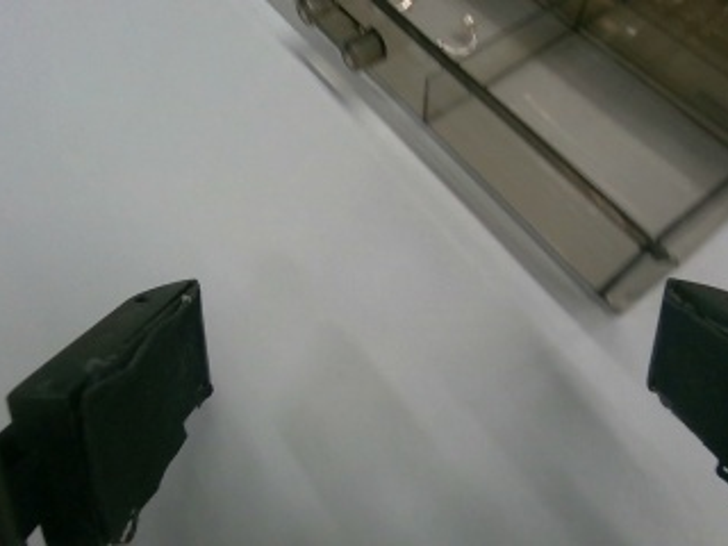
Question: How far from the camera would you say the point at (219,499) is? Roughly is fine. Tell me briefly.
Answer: Around 0.11 m.

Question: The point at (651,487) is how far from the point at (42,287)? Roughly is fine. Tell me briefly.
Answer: Just about 0.16 m.

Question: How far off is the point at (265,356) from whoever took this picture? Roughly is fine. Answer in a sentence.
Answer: It's about 0.12 m away.

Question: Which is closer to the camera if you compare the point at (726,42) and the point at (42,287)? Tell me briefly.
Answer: Going with the point at (42,287).

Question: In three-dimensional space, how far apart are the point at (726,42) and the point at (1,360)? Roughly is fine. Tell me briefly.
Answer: approx 0.23 m

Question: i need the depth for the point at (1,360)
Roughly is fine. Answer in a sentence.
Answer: It's roughly 0.13 m from the lens.

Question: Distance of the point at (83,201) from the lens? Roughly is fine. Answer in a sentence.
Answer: I'd estimate 0.15 m.

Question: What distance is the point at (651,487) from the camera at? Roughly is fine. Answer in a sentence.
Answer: Its depth is about 0.11 m.

